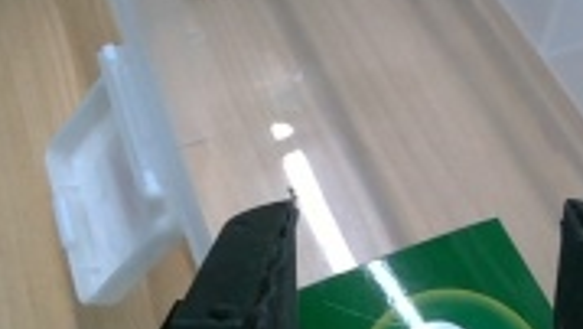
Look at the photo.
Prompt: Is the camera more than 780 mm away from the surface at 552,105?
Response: No.

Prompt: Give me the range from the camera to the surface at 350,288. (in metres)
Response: 0.202

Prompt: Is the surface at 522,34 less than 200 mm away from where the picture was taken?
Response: No.

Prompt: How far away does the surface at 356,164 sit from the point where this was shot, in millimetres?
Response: 324

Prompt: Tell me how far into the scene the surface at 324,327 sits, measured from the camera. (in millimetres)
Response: 196

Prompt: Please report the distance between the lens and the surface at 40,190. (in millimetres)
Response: 322

